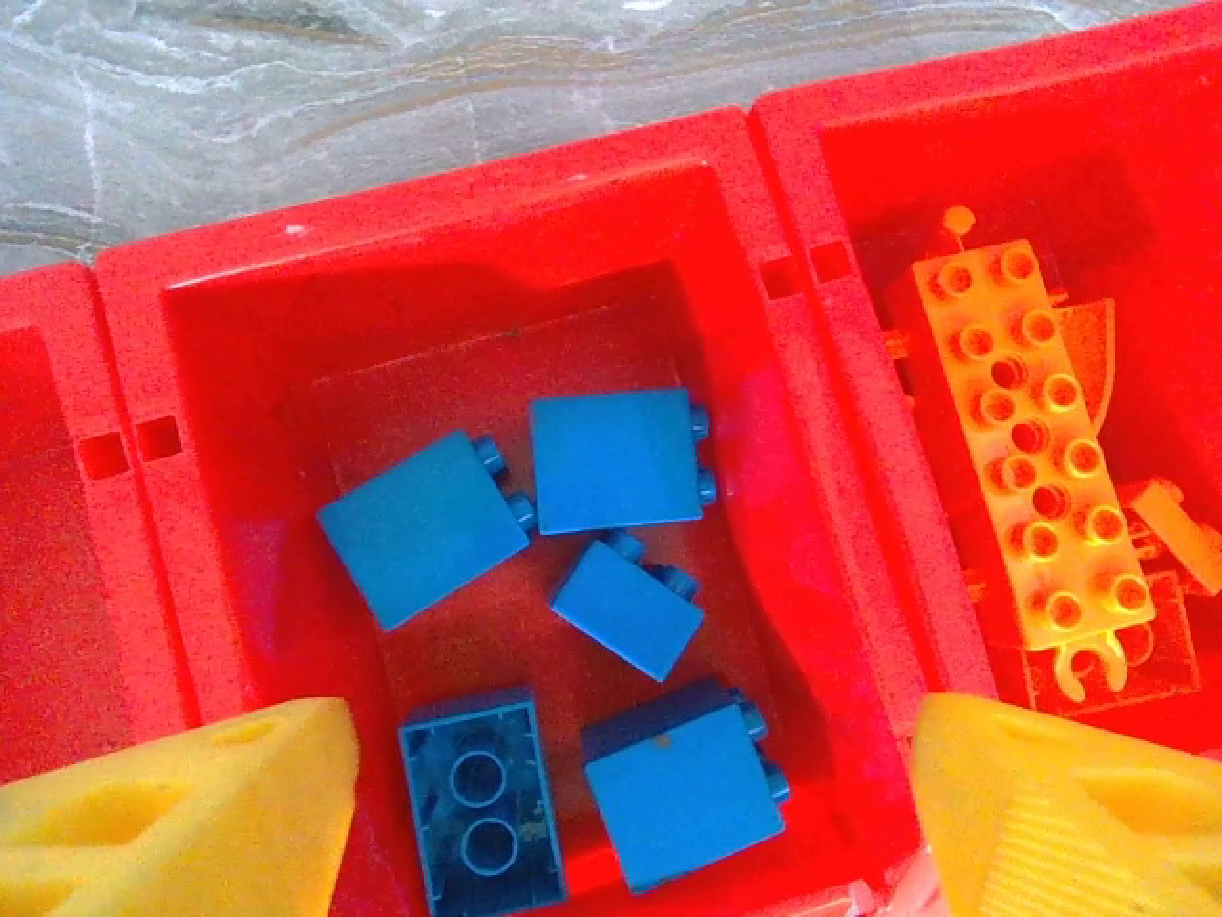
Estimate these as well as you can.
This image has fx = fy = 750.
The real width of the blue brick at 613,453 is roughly four centimetres.
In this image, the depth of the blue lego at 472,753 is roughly seventeen centimetres.
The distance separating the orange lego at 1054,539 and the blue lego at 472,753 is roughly fourteen centimetres.
